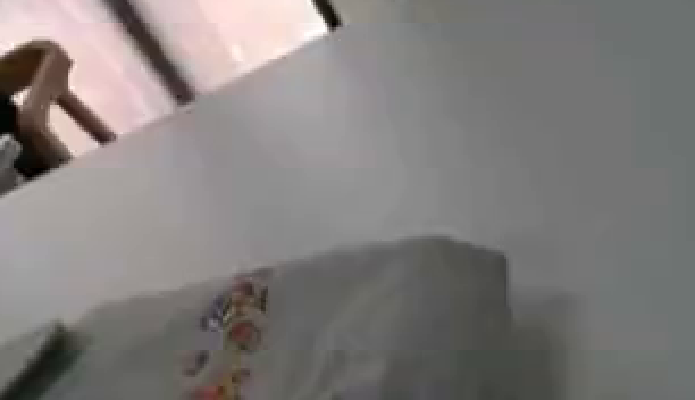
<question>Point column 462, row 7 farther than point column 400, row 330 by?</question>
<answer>Depth difference is 10.9 in.</answer>
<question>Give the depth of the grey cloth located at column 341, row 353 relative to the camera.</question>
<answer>It's 9.1 in away.</answer>
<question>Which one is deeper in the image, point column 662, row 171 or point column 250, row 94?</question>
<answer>Point column 250, row 94, it's more distant.</answer>
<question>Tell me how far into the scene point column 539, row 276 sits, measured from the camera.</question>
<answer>Maybe 10.6 in.</answer>
